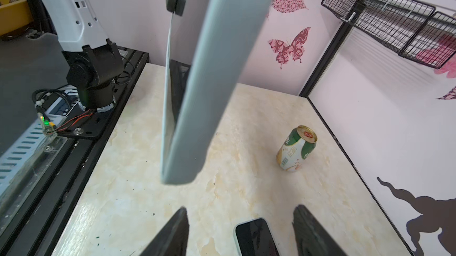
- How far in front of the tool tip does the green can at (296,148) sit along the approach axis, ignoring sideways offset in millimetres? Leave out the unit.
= 290
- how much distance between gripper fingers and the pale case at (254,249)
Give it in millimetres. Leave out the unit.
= 281
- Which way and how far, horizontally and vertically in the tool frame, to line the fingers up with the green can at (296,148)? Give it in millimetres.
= right: 132, down: 165
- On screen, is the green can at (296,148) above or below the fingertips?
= above
